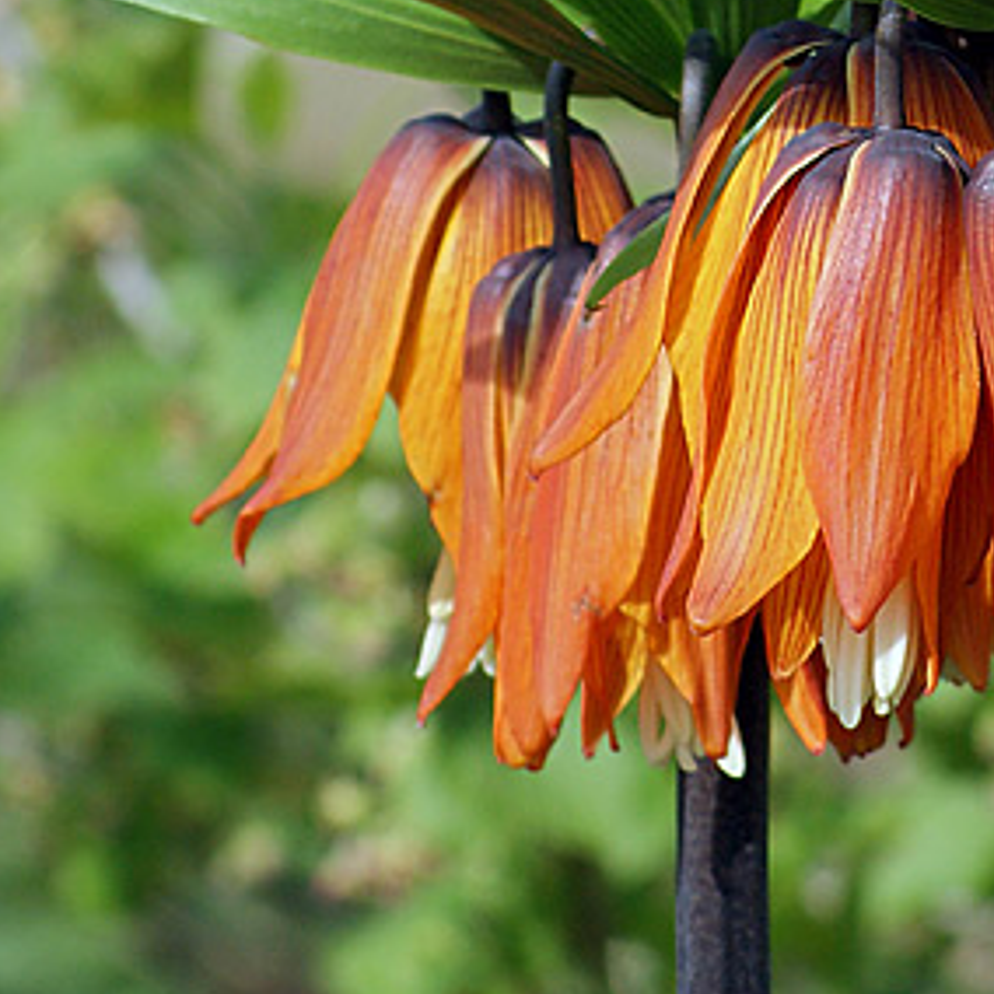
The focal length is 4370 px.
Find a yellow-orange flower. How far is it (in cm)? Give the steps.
Location: (841, 407)
Edge pixels: (820, 722), (890, 29)
Span in pixels = sqrt((890 - 820)^2 + (722 - 29)^2) = 697 px
Actual span ≈ 7.3 cm
Distance = focal length * actual span / span in pixels = 4370 * 7.3 / 697 = 45.8 cm
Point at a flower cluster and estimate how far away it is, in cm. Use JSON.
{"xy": [894, 372], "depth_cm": 45.1}
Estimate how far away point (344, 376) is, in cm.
50.4
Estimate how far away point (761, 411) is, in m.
0.458
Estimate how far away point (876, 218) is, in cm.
45.2
